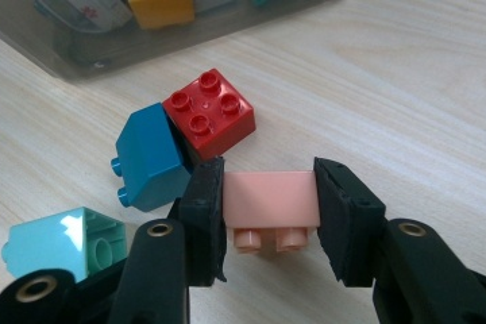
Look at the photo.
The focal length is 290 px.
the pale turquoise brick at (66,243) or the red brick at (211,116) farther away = red brick
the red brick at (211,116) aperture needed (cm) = 3
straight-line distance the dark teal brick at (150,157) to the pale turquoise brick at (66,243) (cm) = 4
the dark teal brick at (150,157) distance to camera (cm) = 11
